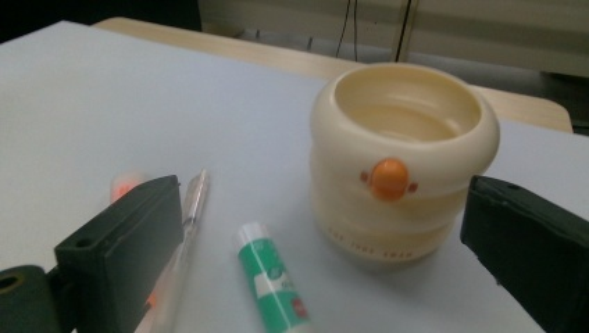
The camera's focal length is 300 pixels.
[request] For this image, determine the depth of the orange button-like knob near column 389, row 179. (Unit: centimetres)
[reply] The depth is 13.9 centimetres.
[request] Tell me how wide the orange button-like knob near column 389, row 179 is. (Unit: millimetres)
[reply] 17 millimetres wide.
